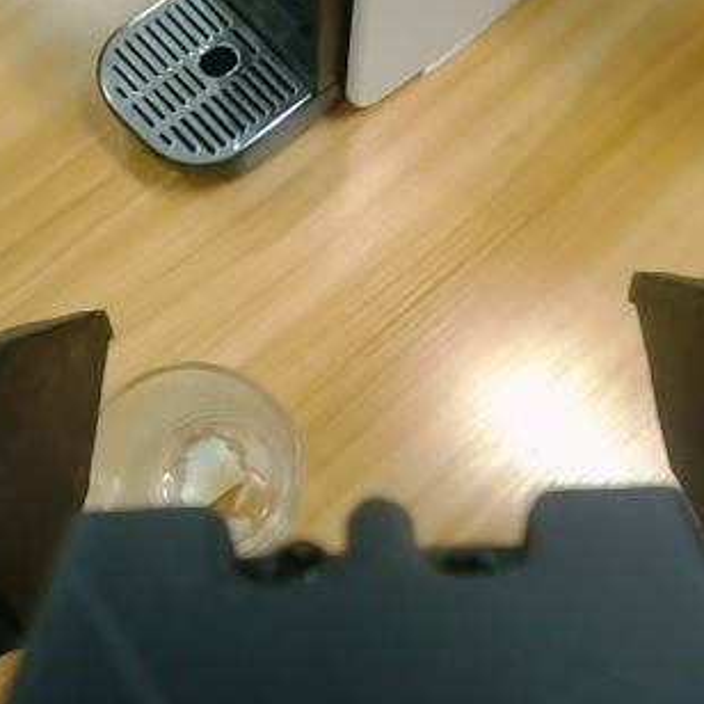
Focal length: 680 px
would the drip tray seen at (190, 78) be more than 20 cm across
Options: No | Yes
No
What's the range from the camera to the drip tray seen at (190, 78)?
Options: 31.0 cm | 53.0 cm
31.0 cm
